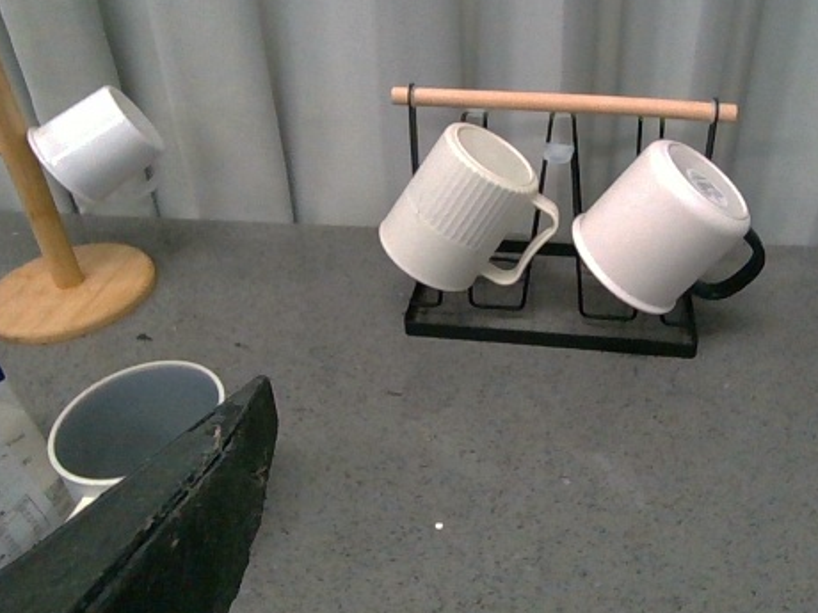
How far must the arm move sideways so the gripper is aligned with the small white cup at pixel (x=136, y=409)? Answer in a sentence.

The lateral shift required before the jaws line up with the small white cup at pixel (x=136, y=409) is 8.0 inches to the left.

How far above or below the gripper's pointing line is the small white cup at pixel (x=136, y=409) in the wrist camera image? Answer in a sentence.

In the eye-in-hand camera, the up/down gap between the gripper's aim and the small white cup at pixel (x=136, y=409) is 7.9 inches down.

After going 4.4 inches forward, am I still short of the small white cup at pixel (x=136, y=409)? Return a boolean.

true

